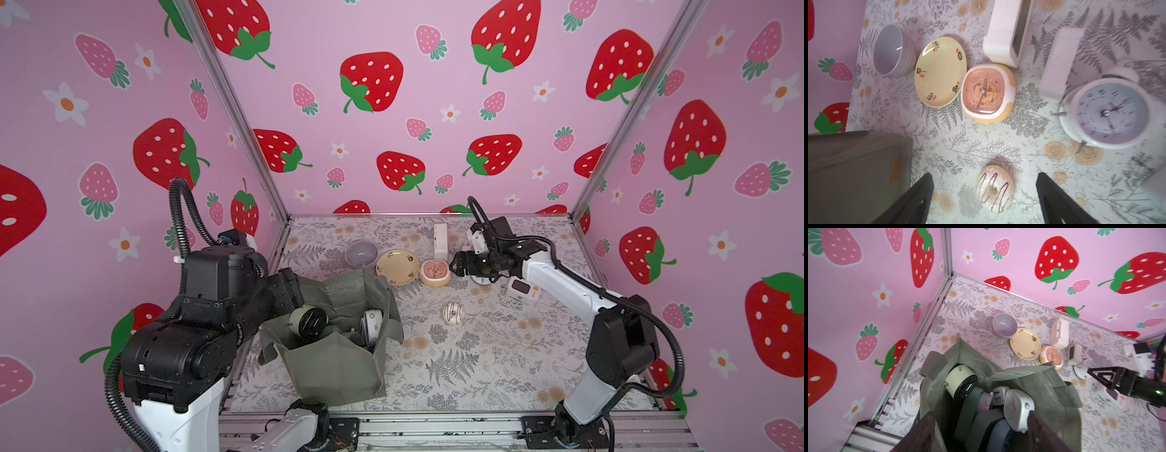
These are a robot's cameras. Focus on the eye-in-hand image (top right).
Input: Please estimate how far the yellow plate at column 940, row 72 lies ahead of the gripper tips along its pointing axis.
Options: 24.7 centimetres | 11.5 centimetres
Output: 24.7 centimetres
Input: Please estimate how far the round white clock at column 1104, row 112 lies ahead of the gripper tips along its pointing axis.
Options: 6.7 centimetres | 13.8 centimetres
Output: 6.7 centimetres
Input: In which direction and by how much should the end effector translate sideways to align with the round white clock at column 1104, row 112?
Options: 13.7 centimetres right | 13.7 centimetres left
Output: 13.7 centimetres right
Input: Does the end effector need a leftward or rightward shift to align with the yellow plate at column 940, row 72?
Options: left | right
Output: left
